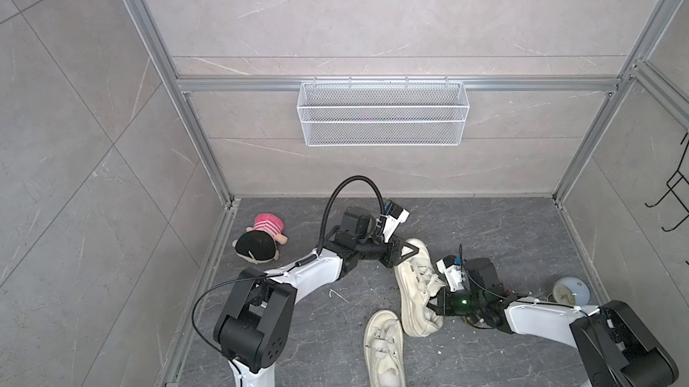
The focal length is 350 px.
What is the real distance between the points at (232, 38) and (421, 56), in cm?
47.2
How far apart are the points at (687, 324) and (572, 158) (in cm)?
57.9
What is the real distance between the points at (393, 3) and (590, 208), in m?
0.86
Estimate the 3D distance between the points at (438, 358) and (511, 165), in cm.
68.1
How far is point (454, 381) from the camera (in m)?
0.84
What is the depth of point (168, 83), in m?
0.91
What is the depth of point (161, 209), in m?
0.90
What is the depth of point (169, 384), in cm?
86.0
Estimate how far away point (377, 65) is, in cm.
91.3
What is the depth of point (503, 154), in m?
1.13
